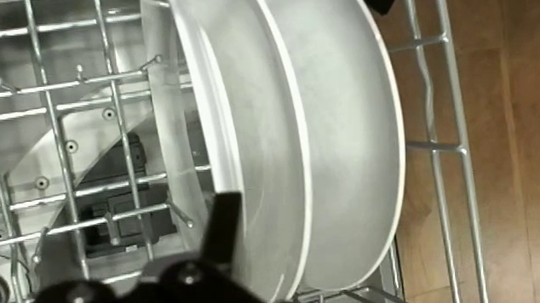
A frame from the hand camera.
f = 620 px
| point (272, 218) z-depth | 31.2 cm |
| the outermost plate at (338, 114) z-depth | 31.0 cm |
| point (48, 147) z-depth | 43.2 cm |
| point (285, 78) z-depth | 27.5 cm |
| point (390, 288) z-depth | 44.0 cm |
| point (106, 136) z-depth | 44.3 cm |
